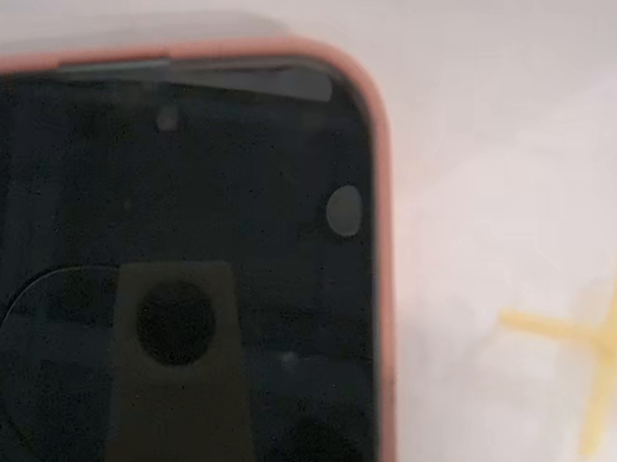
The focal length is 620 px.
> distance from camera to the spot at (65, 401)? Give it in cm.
The estimated depth of the spot at (65, 401) from the camera is 8.3 cm.
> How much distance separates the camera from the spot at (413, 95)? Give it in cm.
Measured from the camera, the spot at (413, 95) is 10.4 cm away.
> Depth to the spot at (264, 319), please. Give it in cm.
In this image, the depth of the spot at (264, 319) is roughly 9.0 cm.
